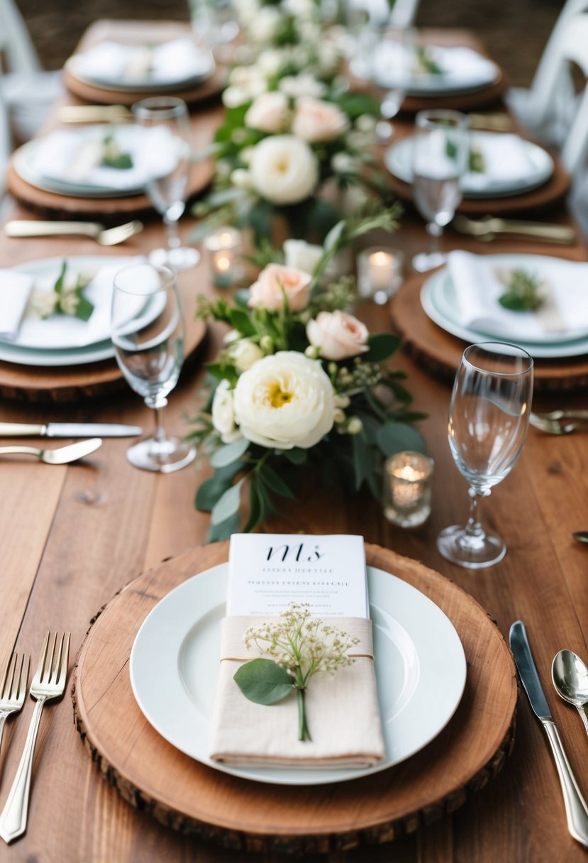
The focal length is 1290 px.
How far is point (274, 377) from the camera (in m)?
1.154
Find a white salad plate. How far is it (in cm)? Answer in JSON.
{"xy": [396, 651], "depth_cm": 103.3}
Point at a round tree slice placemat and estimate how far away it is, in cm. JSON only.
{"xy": [290, 805], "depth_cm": 92.1}
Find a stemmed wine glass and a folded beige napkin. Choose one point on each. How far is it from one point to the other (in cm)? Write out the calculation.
Stemmed wine glass: at (485, 438), depth ≈ 114.8 cm
Folded beige napkin: at (279, 722), depth ≈ 95.2 cm
Offset in the image plane ≈ 27.7 cm
Depth offset = 114.8 - 95.2 = 19.6 cm
Straight-line distance = √(offset in the image plane² + depth offset²) = √(27.7² + 19.6²) = 33.9 cm
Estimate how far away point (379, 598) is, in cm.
108.0
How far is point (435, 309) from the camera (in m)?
1.520
